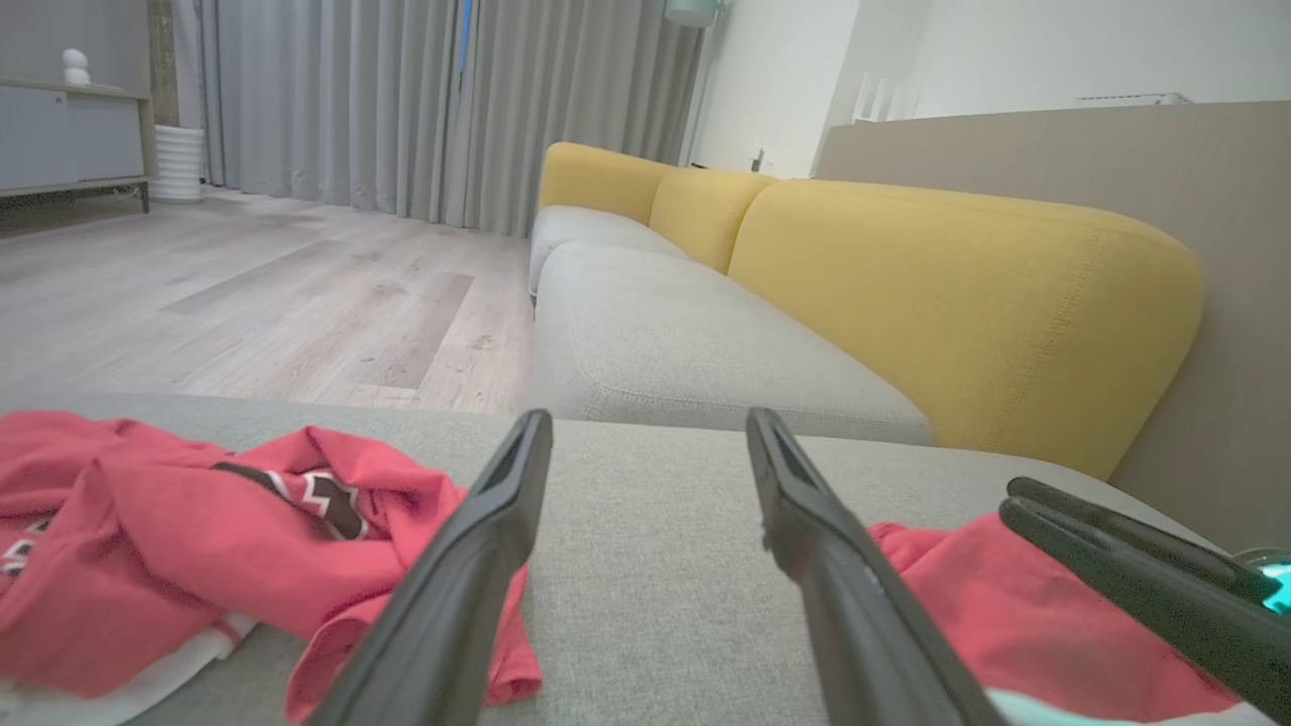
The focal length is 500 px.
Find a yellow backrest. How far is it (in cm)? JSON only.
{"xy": [1015, 304], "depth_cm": 68.7}
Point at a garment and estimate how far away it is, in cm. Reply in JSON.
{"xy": [154, 542], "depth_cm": 14.6}
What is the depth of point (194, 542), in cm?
15.2
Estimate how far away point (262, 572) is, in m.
0.160
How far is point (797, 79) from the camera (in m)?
1.947
